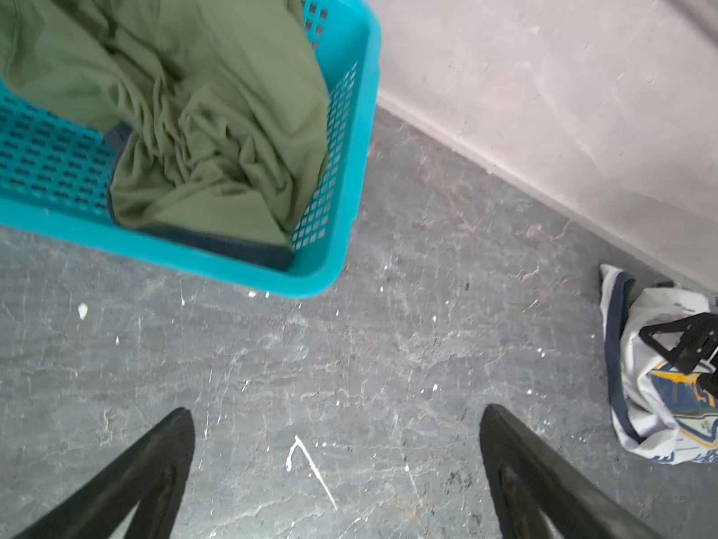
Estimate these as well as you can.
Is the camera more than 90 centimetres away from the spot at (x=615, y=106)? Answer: No
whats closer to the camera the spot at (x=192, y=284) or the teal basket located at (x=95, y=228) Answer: The teal basket located at (x=95, y=228), it seems.
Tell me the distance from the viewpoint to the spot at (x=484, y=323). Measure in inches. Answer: Roughly 15.2 inches from the viewpoint.
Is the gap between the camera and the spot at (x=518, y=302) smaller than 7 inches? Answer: No
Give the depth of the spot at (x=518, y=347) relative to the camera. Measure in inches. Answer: Close to 15.7 inches.
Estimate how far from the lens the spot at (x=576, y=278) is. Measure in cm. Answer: Maybe 47.4 centimetres.
